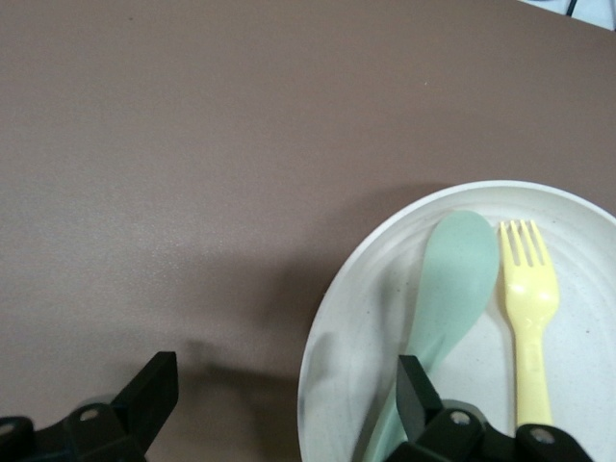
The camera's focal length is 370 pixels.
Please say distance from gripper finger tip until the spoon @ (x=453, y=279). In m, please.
0.088
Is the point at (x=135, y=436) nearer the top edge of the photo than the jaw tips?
No
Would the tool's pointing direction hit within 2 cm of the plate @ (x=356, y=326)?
No
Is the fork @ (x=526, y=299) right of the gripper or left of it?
right
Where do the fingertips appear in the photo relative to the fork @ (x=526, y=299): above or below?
Below
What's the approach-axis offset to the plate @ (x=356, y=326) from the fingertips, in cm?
2.0
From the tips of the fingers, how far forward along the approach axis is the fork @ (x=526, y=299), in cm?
2.1
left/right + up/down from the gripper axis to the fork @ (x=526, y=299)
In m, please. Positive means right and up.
(0.117, 0.029)
